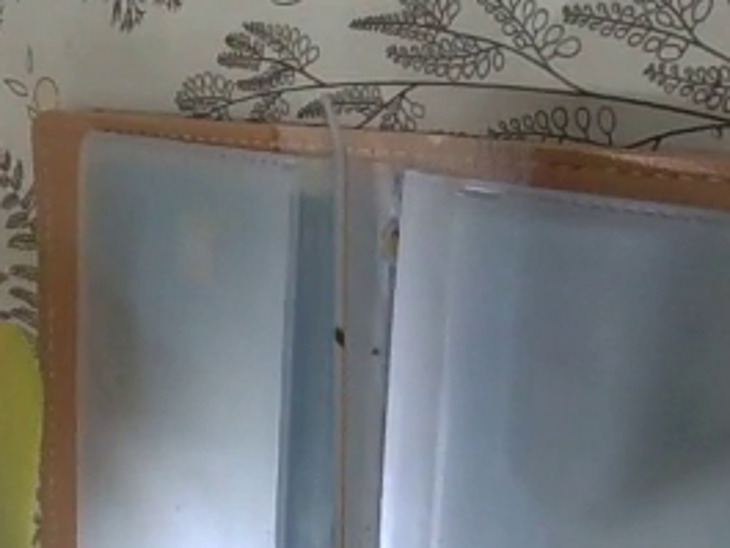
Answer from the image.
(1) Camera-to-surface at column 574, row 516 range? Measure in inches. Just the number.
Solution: 5.6
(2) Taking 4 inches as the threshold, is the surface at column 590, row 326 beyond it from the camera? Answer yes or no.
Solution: Yes.
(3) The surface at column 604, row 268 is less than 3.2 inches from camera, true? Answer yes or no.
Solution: No.
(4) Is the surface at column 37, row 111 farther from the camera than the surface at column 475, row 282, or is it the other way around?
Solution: surface at column 37, row 111
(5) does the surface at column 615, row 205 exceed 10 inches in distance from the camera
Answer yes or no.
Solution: No.
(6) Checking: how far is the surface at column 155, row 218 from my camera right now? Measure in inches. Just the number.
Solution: 7.0
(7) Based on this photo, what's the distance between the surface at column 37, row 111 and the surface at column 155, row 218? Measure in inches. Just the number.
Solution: 1.7
